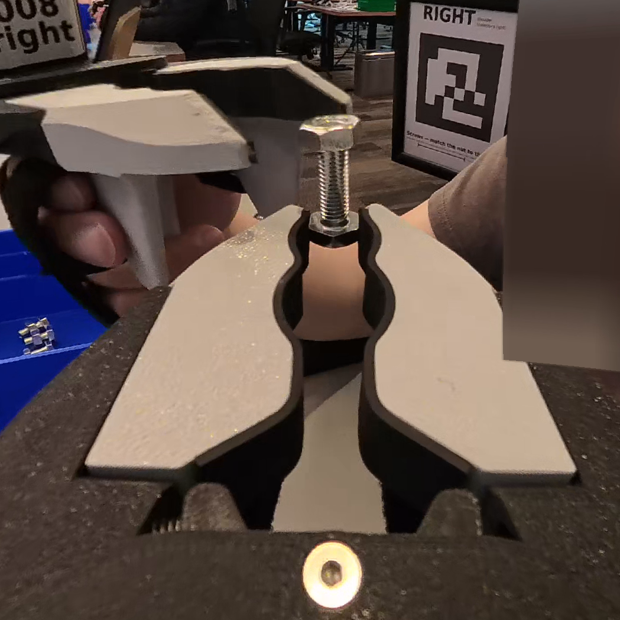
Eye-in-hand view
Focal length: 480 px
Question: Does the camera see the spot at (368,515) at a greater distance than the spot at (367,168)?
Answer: No

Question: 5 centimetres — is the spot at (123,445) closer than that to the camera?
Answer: No

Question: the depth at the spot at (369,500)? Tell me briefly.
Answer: Roughly 36.8 centimetres.

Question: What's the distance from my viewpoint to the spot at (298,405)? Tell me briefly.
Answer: Approximately 7.6 centimetres.

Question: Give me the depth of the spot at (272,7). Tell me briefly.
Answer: Maybe 200.6 centimetres.

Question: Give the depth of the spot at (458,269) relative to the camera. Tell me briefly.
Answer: 10.0 centimetres from the camera.

